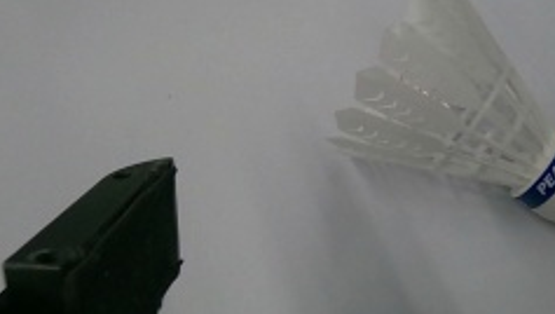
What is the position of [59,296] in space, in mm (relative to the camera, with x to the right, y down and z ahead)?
(-26, 17, 65)

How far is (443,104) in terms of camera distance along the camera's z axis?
0.426 feet

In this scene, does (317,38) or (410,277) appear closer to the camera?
(410,277)

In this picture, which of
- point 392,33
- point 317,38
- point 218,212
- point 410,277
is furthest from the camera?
point 317,38

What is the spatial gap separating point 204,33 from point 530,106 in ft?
0.431

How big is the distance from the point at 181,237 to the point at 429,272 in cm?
8.2

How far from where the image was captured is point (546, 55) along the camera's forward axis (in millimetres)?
174

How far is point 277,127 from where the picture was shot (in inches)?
7.30

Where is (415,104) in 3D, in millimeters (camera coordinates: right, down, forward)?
(36, -14, 130)

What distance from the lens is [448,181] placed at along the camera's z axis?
0.162 m

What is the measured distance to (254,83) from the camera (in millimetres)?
196

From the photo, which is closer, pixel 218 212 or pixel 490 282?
pixel 490 282

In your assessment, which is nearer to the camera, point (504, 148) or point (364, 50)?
point (504, 148)

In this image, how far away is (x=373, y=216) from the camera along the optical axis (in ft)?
0.534

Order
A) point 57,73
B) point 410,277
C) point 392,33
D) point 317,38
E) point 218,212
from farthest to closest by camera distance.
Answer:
point 57,73 → point 317,38 → point 218,212 → point 410,277 → point 392,33

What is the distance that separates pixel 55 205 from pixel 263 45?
0.321ft

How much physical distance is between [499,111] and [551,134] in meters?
0.019

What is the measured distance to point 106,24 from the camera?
228 millimetres

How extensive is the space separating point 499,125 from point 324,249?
0.066m

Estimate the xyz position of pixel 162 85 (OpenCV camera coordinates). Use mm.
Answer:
(-45, -28, 206)

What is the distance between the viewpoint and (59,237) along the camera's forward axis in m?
0.072

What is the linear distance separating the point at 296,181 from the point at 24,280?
115 millimetres

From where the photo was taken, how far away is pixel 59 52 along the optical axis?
22.7 cm
